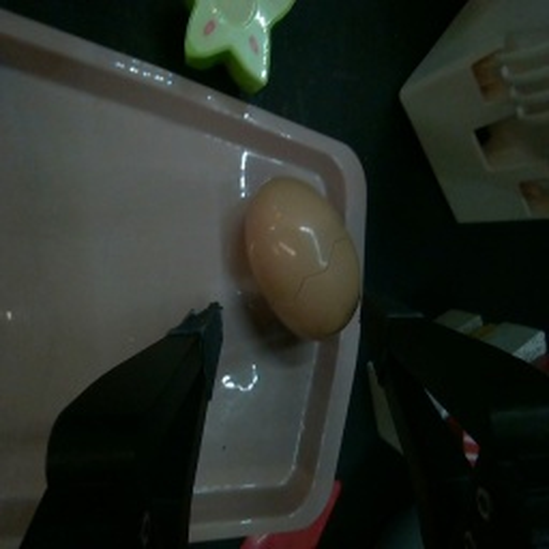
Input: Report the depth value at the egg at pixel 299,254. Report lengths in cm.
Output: 12.8cm
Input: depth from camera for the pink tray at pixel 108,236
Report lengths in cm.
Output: 13.3cm
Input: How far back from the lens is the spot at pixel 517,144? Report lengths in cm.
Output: 15.3cm
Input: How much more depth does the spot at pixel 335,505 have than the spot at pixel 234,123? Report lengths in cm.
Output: 3.2cm
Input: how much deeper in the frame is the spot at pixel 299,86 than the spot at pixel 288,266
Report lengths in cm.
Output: 3.5cm
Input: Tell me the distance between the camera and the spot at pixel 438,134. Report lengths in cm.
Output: 17.5cm
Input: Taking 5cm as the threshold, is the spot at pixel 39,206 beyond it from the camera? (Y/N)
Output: Y
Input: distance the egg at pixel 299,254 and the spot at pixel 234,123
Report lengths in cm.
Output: 5.3cm
